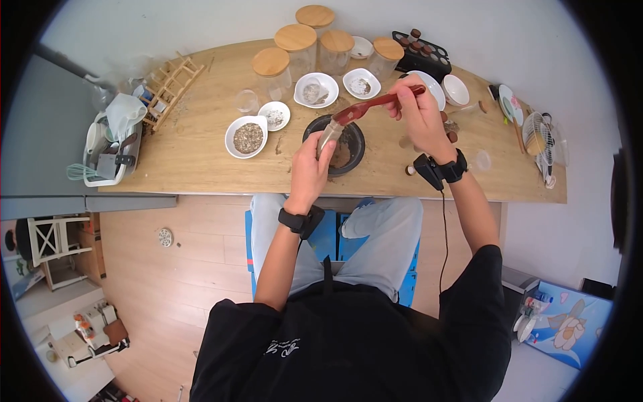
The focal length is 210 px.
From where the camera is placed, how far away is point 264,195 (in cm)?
61.6

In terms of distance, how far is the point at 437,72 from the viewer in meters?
0.472

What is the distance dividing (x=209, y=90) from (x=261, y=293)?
1.969 feet

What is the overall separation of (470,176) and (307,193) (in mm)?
277

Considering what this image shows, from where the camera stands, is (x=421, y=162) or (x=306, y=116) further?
(x=306, y=116)

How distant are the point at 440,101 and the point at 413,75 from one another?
1.282ft

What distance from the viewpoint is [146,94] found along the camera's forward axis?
48.5 centimetres

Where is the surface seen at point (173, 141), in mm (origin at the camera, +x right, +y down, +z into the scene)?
(-442, -189, 524)

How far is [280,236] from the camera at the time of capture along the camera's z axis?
14.34 inches

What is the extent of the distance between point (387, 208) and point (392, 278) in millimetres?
232

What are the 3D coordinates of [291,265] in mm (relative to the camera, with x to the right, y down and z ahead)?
(-41, 122, 377)

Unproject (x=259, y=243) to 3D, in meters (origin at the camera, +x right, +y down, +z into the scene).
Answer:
(-0.155, 0.123, 0.574)

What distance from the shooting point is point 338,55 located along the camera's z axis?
0.440m

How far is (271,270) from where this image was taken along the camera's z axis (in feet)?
1.174

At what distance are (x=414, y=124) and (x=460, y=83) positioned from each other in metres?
0.524

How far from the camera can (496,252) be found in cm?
25.4

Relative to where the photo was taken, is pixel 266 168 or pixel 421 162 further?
pixel 266 168

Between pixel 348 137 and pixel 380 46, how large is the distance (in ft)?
0.896

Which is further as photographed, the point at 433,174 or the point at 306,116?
the point at 306,116

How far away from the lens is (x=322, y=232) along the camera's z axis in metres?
1.096

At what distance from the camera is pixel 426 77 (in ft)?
1.513
